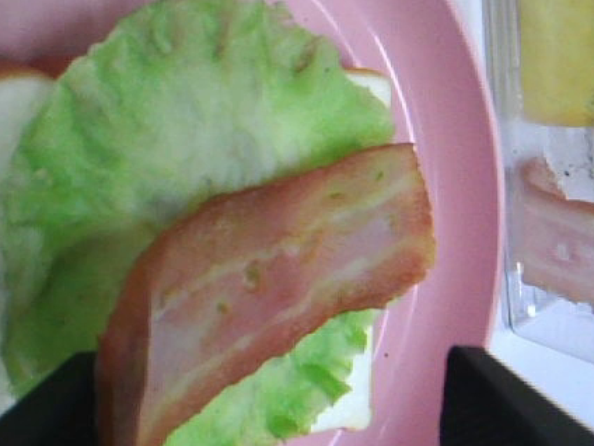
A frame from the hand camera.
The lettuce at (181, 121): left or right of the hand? left
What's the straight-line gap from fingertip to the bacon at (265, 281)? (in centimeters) 4.6
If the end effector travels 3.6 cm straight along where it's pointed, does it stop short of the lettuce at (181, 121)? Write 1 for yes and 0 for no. 1
